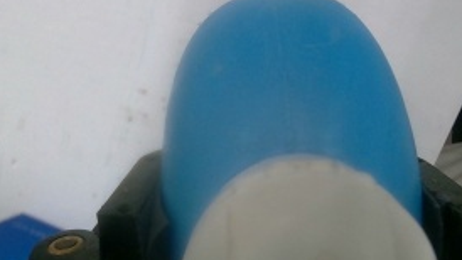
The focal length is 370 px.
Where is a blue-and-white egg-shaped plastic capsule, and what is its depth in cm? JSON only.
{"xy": [300, 249], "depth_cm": 5.9}
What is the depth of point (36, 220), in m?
0.406
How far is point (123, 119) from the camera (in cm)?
37.5
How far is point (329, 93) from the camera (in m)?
0.079
